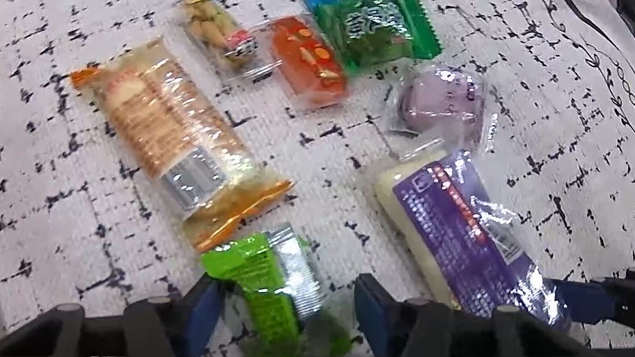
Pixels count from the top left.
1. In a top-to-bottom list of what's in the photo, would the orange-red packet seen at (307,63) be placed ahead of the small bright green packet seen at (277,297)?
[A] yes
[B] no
A
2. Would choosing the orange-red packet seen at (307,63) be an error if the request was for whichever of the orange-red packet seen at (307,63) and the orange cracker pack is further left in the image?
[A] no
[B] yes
B
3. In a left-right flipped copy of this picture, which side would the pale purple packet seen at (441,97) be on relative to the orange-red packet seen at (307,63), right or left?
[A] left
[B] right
A
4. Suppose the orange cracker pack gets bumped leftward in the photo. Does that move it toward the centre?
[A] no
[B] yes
A
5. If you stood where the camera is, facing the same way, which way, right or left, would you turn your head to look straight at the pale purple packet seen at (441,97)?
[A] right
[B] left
A
